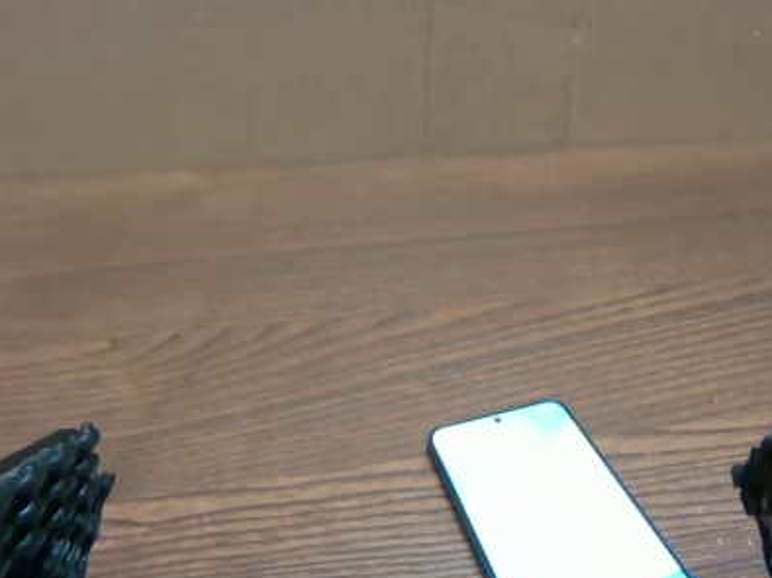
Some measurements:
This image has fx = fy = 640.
### Fingertips to the phone @ (557, 526), what's the distance (cm)? Reply in plain English.
Around 20.6 centimeters to the phone @ (557, 526).

